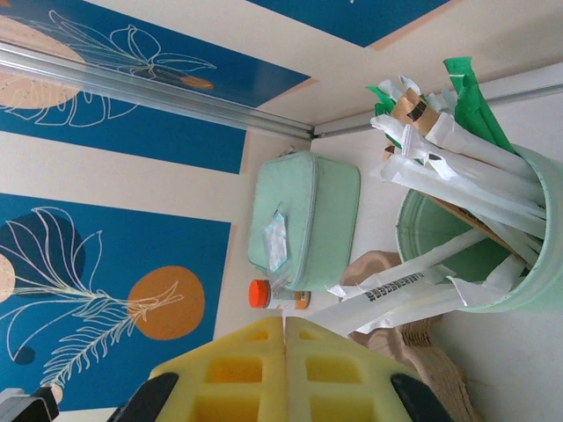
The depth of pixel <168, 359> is 29.2 in.
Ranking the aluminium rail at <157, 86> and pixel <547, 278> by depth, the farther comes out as the aluminium rail at <157, 86>.
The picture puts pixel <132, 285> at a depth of 27.5 in.
